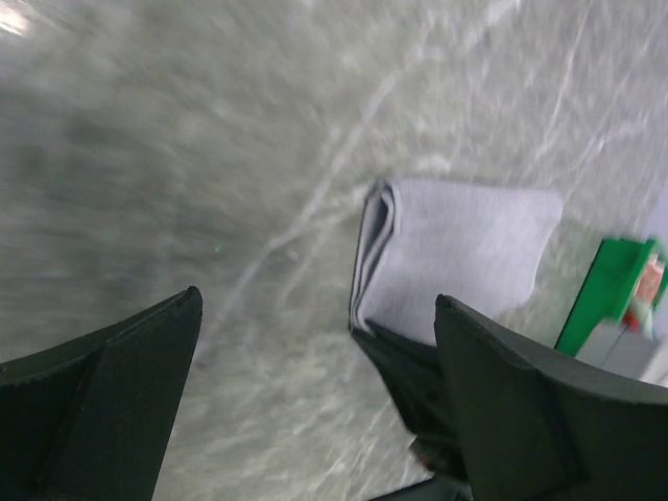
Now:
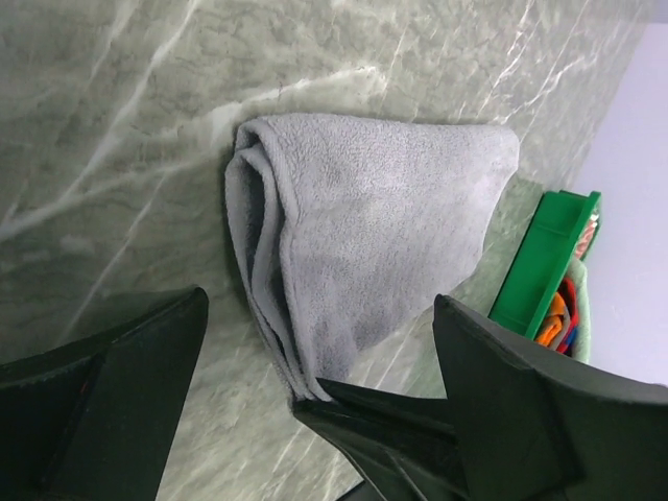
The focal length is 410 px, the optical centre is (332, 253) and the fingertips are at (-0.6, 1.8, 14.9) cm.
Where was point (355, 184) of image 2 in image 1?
[436, 219]
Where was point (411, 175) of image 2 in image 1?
[472, 218]
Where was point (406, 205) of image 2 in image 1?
[469, 237]
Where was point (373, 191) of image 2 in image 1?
[446, 225]
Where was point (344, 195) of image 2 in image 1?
[429, 225]
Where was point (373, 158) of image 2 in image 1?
[447, 204]
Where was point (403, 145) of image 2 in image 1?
[467, 198]
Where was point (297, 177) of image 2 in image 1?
[404, 212]
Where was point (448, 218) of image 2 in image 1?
[501, 252]
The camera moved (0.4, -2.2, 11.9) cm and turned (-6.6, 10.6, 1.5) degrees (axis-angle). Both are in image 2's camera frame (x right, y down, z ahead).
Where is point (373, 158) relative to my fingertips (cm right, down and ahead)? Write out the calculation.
In image 1: (447, 204)
Lens distortion: too large to triangulate
Depth ≈ 17.3 cm
Right of the camera = (x − centre x) × depth / focal length = (373 − 332) × 17.3 / 410 = 1.7 cm
Down from the camera = (y − centre y) × depth / focal length = (158 − 253) × 17.3 / 410 = -4.0 cm
From the fingertips = (right, down, depth) − fingertips = (1.7, -4.0, 17.3) − (-0.6, 1.8, 14.9) = (2.3, -5.8, 2.4) cm
Would closing now pinch that exact spot? no
